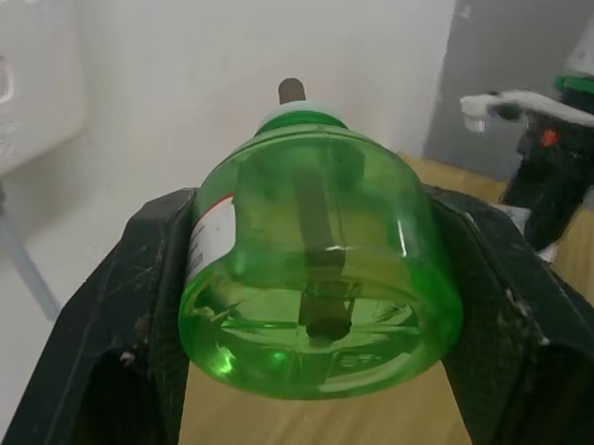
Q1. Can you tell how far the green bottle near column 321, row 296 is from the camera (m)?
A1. Around 0.070 meters.

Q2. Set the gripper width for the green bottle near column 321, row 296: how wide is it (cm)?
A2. Around 4.7 centimeters.

